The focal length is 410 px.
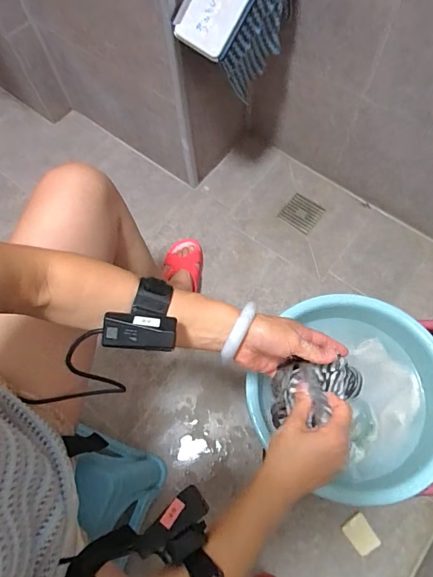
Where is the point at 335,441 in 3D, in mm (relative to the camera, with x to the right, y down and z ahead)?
(124, 158, 420)

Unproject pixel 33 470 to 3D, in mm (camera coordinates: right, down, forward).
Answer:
(-183, 182, 405)

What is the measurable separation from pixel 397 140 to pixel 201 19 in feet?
1.582

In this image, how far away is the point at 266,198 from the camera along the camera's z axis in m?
1.108

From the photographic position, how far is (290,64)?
89.6 cm

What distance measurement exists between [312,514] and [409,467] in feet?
1.107

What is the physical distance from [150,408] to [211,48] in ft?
2.349

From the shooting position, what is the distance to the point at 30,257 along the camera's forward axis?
0.384m

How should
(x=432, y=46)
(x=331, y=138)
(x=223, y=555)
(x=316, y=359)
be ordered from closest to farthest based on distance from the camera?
(x=223, y=555), (x=316, y=359), (x=432, y=46), (x=331, y=138)

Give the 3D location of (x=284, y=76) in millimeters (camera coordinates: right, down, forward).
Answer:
(157, -486, 930)

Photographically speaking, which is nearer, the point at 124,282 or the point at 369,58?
the point at 124,282

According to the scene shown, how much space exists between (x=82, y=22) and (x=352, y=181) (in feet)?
2.350

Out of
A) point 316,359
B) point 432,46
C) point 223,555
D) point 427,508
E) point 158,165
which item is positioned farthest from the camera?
point 158,165

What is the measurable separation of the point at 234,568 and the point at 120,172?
979 millimetres

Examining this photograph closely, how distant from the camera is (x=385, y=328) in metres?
0.618

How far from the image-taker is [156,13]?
0.685 meters

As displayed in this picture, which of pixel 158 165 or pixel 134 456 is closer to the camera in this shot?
pixel 134 456

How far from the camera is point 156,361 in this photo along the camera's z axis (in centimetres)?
94.0

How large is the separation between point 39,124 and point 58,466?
1.036 m

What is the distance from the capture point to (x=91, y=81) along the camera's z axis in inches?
39.70

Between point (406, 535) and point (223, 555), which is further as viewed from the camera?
point (406, 535)

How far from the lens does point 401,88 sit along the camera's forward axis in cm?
79.7

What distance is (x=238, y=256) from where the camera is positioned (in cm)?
103.4
